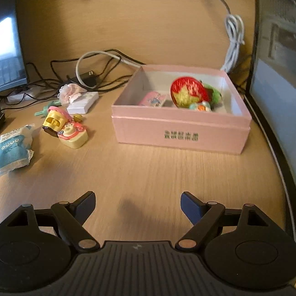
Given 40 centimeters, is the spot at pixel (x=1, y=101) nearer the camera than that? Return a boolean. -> false
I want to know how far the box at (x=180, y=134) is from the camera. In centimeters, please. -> 24.2 centimeters
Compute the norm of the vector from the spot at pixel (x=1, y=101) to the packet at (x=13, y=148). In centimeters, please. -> 50.5 centimeters
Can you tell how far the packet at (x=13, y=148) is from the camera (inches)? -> 8.9 inches
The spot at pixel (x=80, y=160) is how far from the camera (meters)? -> 0.255 meters
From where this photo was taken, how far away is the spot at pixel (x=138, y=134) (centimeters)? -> 25.6 centimeters
